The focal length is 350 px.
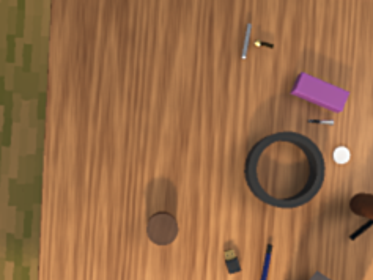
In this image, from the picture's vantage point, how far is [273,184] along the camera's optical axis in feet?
1.52

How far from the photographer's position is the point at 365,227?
1.502ft

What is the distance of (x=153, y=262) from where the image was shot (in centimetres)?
44.5

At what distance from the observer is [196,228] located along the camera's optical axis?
45.3 centimetres

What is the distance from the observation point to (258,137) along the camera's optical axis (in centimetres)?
46.8

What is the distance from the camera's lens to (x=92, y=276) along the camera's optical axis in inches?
17.27

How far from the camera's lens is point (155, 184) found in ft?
1.49

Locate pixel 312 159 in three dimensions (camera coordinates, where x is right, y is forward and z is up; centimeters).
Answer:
(15.9, 45.5, -2.7)

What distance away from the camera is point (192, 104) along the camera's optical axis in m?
0.47

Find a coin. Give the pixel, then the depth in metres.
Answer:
(340, 154), 0.471 metres

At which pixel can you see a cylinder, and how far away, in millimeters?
(162,228), 427 millimeters

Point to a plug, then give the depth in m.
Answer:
(232, 262), 0.442 m
